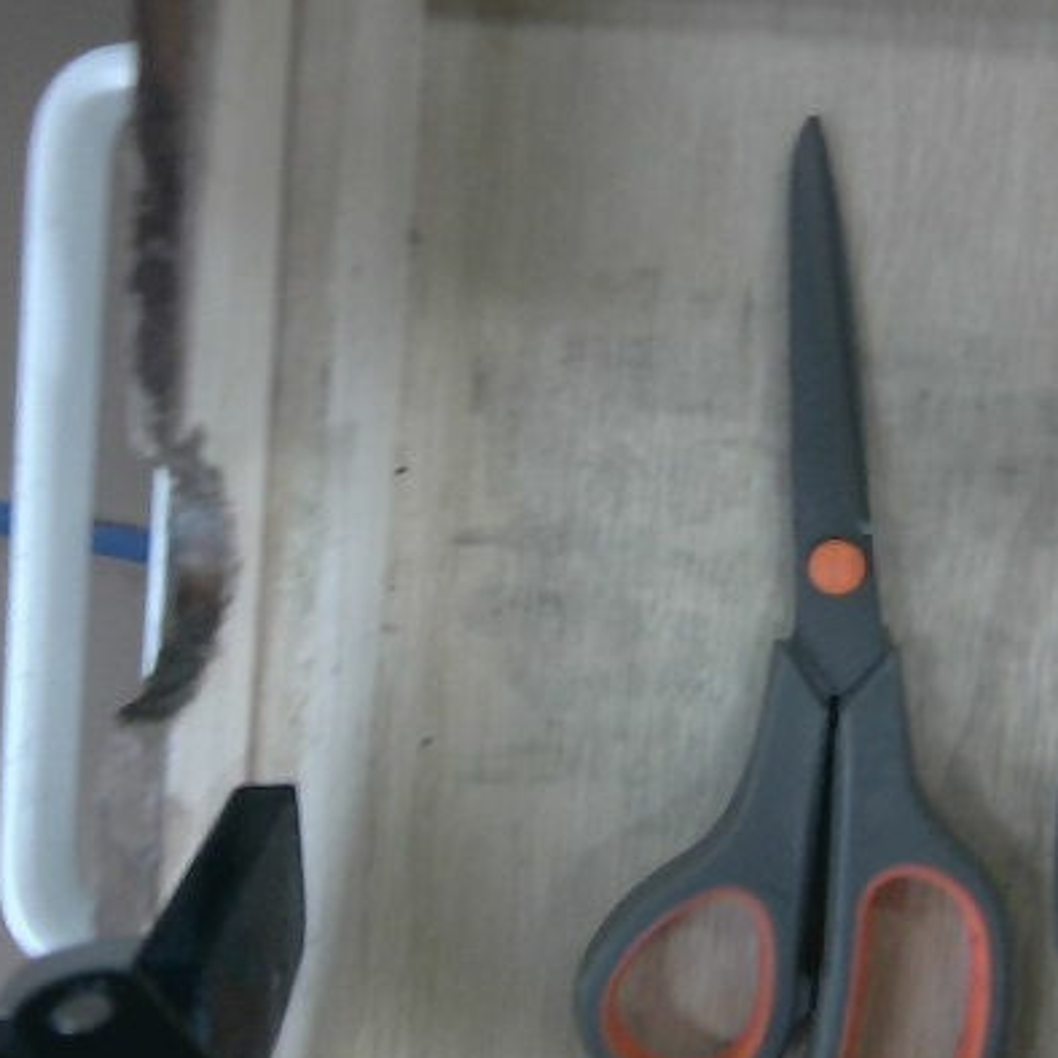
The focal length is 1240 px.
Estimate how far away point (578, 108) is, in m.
0.22
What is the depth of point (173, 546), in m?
0.19
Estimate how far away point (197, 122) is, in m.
0.17
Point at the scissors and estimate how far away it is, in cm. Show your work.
Location: (825, 825)
Opposite edges: (792, 151), (792, 1032)
Apparent span = 1032 − 151 = 881 px
True span ≈ 15.8 cm
Depth = focal length × true span ÷ apparent span = 1240 × 15.8 ÷ 881 = 22.2 cm
